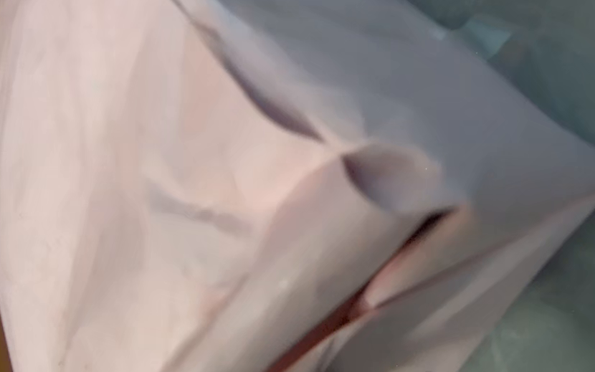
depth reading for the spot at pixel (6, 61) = 6.4 inches
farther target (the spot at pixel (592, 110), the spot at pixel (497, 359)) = the spot at pixel (497, 359)
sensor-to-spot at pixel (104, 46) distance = 4.4 inches
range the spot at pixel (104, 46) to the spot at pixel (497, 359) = 4.5 inches
